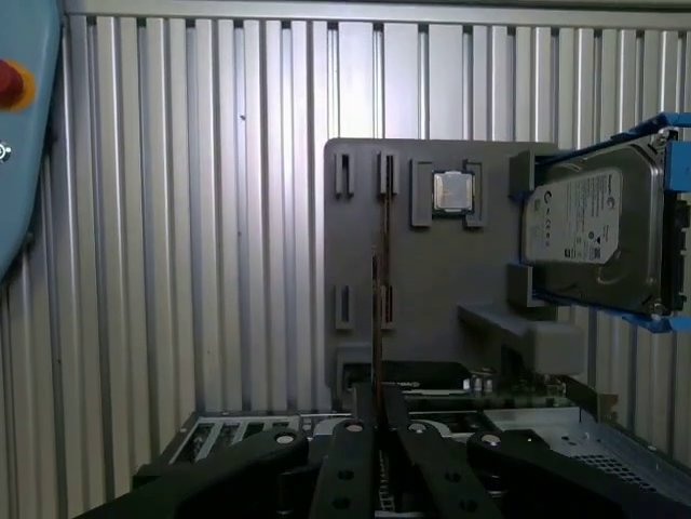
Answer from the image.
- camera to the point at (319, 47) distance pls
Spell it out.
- Thirty-six centimetres.
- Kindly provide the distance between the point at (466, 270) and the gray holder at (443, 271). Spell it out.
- Two centimetres.
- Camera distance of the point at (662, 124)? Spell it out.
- Twenty-two centimetres.
